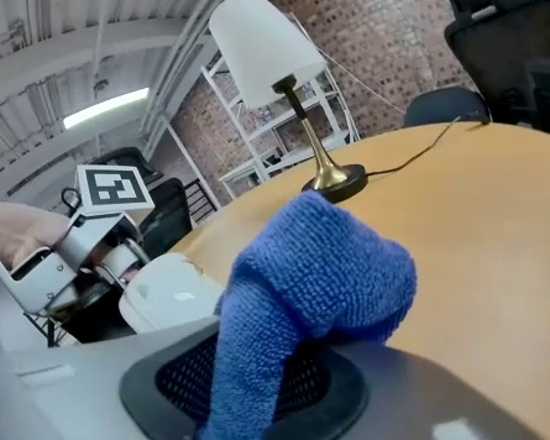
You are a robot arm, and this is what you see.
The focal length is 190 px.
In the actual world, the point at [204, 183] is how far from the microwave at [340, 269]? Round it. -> I can't see the microwave here.
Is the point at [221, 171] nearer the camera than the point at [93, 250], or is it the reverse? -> Between the point at [221, 171] and the point at [93, 250], the one closer to the camera is the point at [93, 250].
